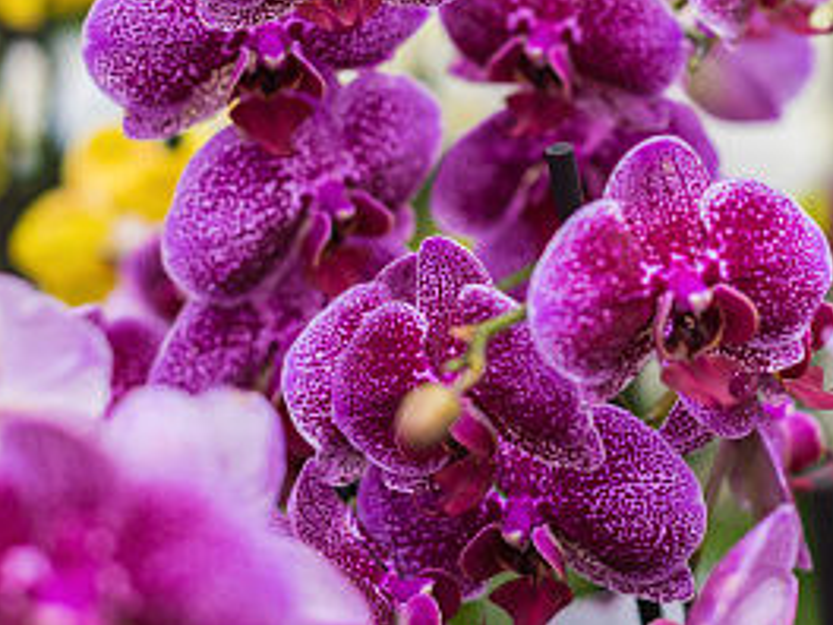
Query: Can you tell how far the spotted petal at [156, 52] is from the camera?
Result: 56.6 cm
Query: How far does the yellow blurred flower at [99, 213] sit from the spotted petal at [156, 52]?
Result: 27.1 cm
Query: Please tell me the depth of the purple orchid flower at [219, 61] as seen from the camera.
Result: 57.4 cm
